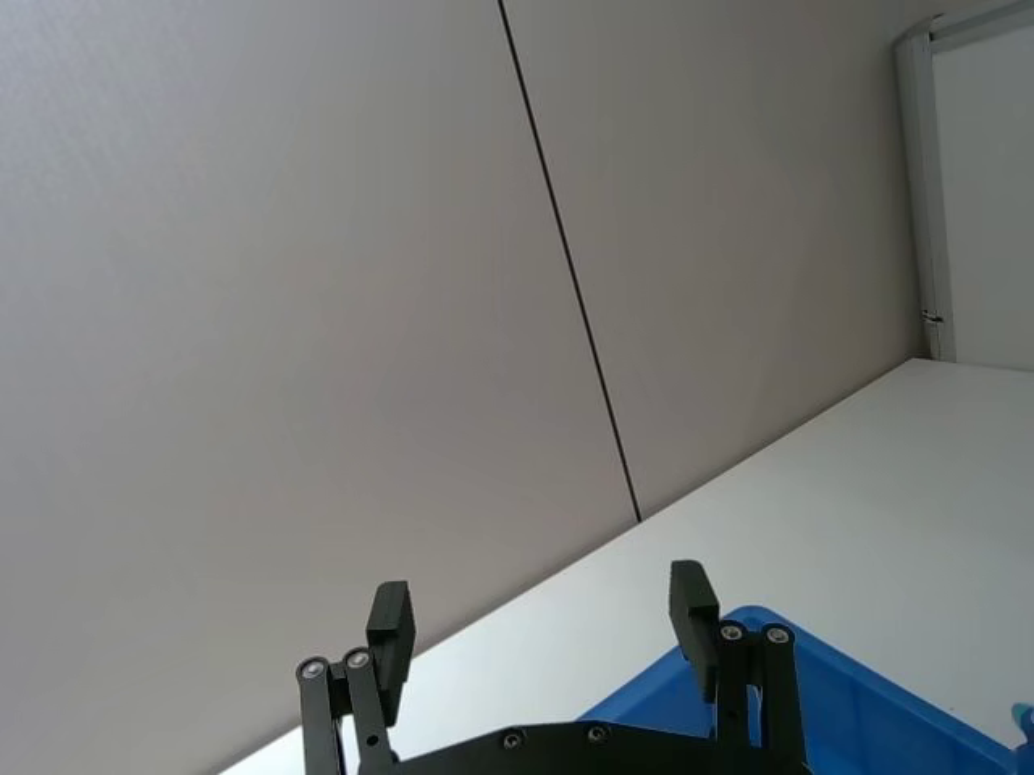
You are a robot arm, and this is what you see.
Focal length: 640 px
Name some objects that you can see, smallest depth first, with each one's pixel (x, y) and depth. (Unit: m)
1. blue plastic bin: [857, 722], 0.314 m
2. whiteboard: [966, 91], 0.605 m

